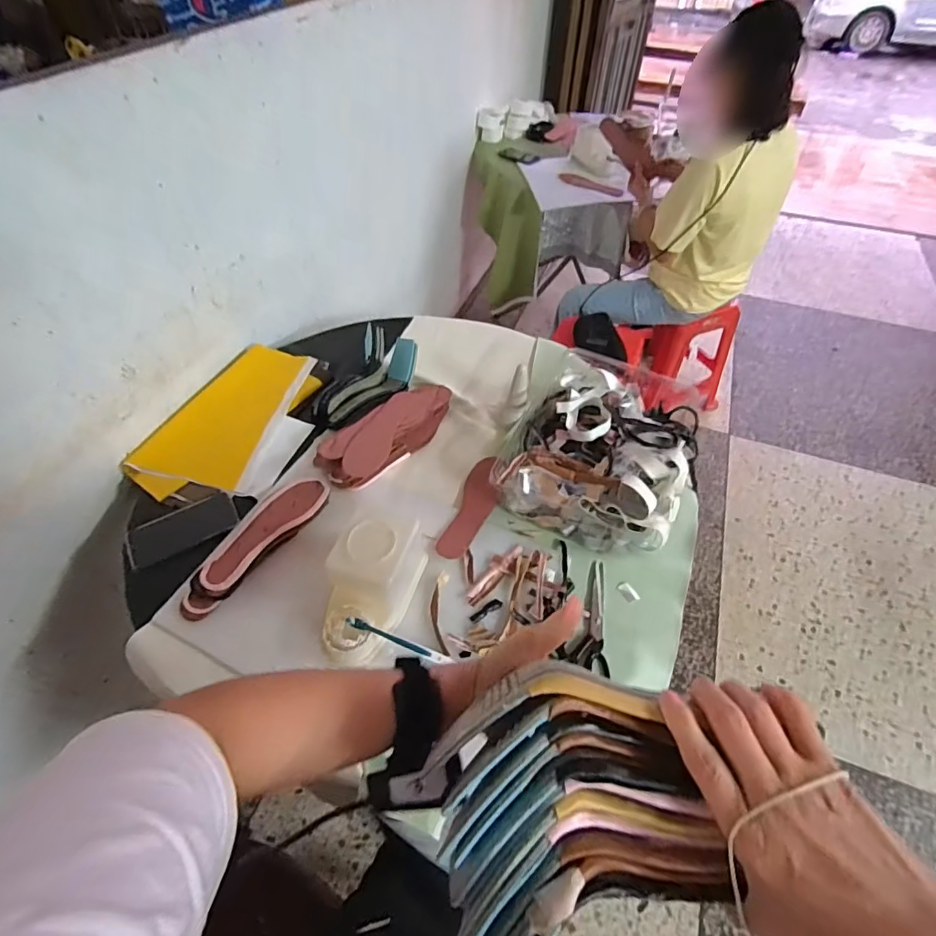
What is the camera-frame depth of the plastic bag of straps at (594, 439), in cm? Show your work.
Opposite edges: (515, 425), (677, 514)
Physical size parallel to the image plane ≈ 32.3 cm
Size in the image = √((677 - 515)² + (514 - 425)²) = 185 px
Focal length ≈ 510 px
Distance = focal length · physical size / size in the image = 510 · 32.3 / 185 = 89.0 cm
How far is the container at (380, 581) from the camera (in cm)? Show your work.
Opposite edges: (400, 517), (337, 666)
Physical size parallel to the image plane ≈ 22.4 cm
Size in the image = √((400 - 337)² + (666 - 517)²) = 162 px
Distance = focal length · physical size / size in the image = 510 · 22.4 / 162 = 70.5 cm
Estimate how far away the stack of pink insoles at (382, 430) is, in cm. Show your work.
Opposite edges: (325, 474), (451, 392)
Physical size parallel to the image plane ≈ 28.0 cm
Size in the image = √((451 - 325)² + (474 - 392)²) = 150 px
Distance = focal length · physical size / size in the image = 510 · 28.0 / 150 = 95.2 cm
